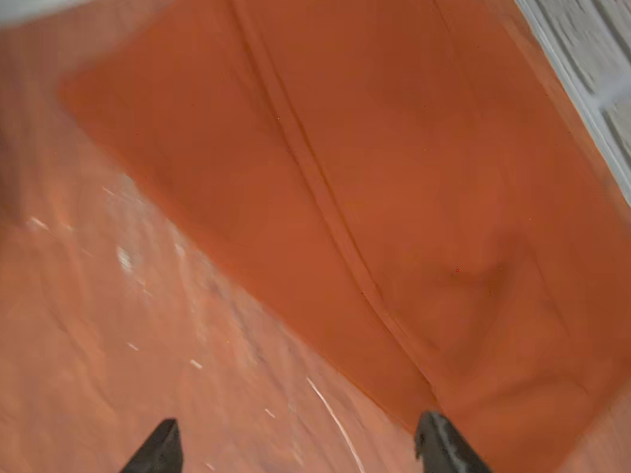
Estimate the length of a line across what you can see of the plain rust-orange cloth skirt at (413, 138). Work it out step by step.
Physical span ~ 28.1 cm
Opposite edges: (262, 300), (509, 38)
Span in pixels = sqrt((509 - 262)**2 + (300 - 38)**2) = 360 px
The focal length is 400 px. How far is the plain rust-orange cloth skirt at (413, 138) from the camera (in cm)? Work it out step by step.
Distance from the camera = focal length * physical span / span in pixels = 400 * 28.1 / 360 = 31.2 cm
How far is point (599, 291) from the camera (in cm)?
29.0
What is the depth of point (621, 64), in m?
0.29
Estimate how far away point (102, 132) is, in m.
0.30
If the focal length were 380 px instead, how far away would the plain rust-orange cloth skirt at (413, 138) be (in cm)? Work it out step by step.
Distance from the camera = focal length * physical span / span in pixels = 380 * 28.1 / 360 = 29.7 cm
